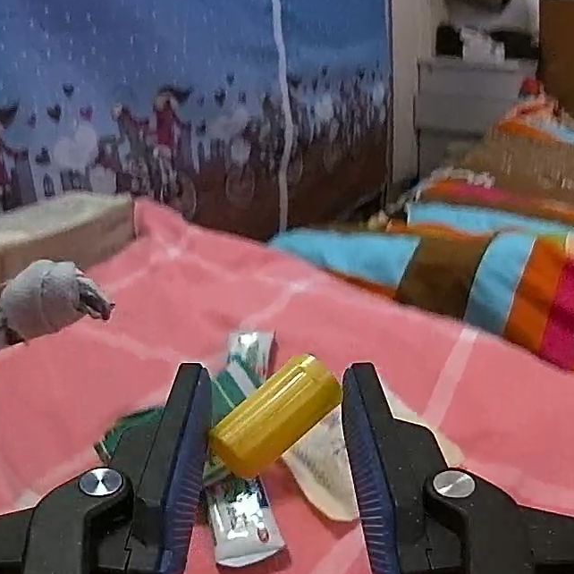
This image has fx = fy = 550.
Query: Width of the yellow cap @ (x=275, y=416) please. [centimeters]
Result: 1.4 cm
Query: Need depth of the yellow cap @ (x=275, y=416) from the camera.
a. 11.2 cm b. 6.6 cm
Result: a.
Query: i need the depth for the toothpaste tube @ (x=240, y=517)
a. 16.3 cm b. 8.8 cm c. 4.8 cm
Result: a.
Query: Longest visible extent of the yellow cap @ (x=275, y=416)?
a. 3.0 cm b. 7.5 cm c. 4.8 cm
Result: a.
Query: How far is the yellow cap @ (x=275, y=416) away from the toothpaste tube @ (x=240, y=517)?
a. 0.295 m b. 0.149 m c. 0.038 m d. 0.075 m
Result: d.
